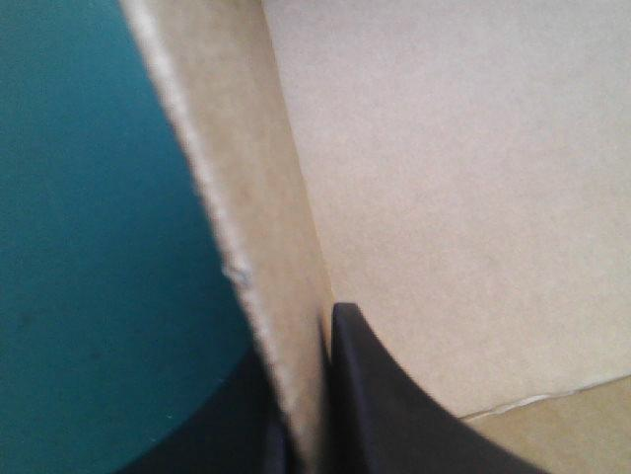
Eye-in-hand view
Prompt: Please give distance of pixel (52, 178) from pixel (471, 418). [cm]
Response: 20.7

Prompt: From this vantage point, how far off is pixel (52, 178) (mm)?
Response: 206

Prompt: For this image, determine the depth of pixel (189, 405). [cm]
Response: 22.0

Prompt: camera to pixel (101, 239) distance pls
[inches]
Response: 8.3

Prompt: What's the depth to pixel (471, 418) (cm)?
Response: 21.6

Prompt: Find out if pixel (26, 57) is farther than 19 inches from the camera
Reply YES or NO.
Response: NO.

